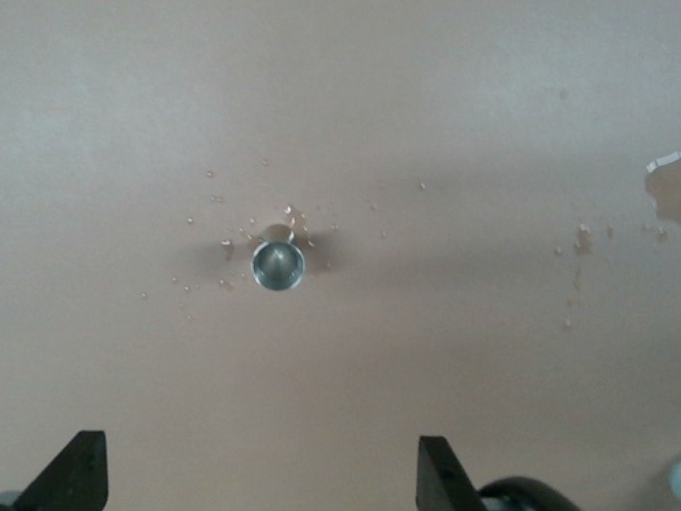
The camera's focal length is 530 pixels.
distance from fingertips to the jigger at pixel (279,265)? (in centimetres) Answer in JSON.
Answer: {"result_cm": 32.3}
